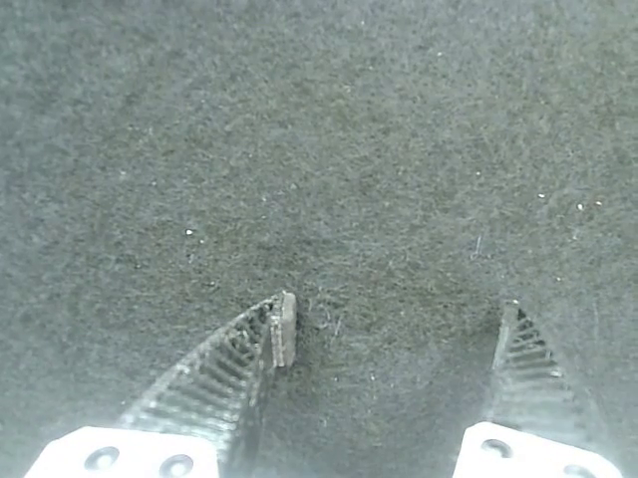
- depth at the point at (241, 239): 0.13m.
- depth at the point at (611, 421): 0.13m.
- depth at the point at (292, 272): 0.13m.
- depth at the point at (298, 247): 0.13m.
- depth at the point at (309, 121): 0.13m.
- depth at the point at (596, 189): 0.13m.
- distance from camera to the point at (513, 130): 0.13m.
